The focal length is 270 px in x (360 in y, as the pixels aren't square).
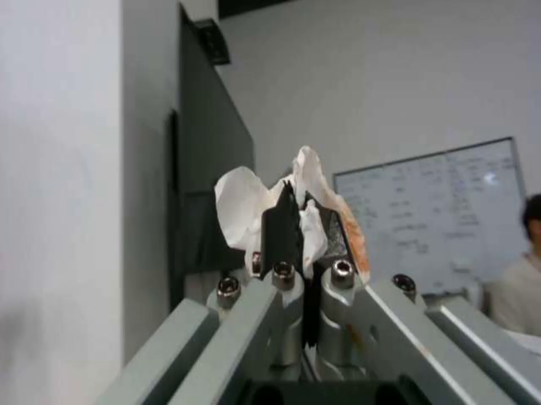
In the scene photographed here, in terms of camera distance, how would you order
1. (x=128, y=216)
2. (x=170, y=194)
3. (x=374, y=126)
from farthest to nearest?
(x=374, y=126) > (x=170, y=194) > (x=128, y=216)

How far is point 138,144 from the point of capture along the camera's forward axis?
829mm

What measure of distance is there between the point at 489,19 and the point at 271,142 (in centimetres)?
248.1

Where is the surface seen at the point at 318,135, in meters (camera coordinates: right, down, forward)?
(0.524, -0.575, 3.102)

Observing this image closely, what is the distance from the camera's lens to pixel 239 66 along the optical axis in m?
3.284

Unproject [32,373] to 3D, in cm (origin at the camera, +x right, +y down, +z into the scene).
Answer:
(-70.8, 37.8, 80.3)

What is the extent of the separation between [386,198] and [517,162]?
3.802 ft

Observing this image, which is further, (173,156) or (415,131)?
(415,131)

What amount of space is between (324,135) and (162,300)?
2551 mm

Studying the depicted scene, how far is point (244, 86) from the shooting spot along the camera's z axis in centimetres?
324.1

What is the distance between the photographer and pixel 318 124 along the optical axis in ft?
10.245

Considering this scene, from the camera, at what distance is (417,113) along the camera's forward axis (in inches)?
114.25

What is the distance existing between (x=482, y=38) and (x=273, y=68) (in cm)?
223.4

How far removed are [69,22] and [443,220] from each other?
2.861 m

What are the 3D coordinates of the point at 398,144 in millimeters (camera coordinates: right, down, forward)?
(1347, -468, 2897)

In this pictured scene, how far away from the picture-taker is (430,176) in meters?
2.607

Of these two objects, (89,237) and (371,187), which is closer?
(89,237)

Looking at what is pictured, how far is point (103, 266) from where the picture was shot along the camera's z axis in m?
0.798

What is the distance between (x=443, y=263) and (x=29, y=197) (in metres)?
2.882

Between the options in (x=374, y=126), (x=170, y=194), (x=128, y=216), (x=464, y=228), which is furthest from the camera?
(x=374, y=126)

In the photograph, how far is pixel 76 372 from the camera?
77.7cm

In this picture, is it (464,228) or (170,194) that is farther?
(464,228)

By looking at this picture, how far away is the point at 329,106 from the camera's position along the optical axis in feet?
10.268
